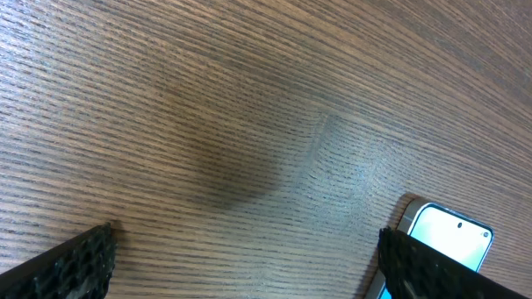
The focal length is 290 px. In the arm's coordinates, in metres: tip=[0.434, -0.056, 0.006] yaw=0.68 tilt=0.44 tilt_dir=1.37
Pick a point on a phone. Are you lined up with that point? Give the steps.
Phone: pixel (453, 233)
Where the gripper would land: (231, 216)
Gap right in the image ~ 0.126 m
Gap up in the image ~ -0.027 m
Image right, in the arm's axes = (cos(yaw), sin(yaw)) = (cos(0.68), sin(0.68)) = (0.778, 0.629)
Image up, in the arm's axes = (-sin(yaw), cos(yaw)) = (-0.629, 0.778)
Move = gap right * image right + gap up * image up = 0.126 * (0.778, 0.629) + (-0.027) * (-0.629, 0.778) = (0.115, 0.058) m
New position = tip + move = (0.434, -0.056) + (0.115, 0.058) = (0.549, 0.002) m
Length of the move = sqrt(0.115**2 + 0.058**2) = 0.129 m
Lined up (within 0.02 m)? 0.129 >= 0.02, so no
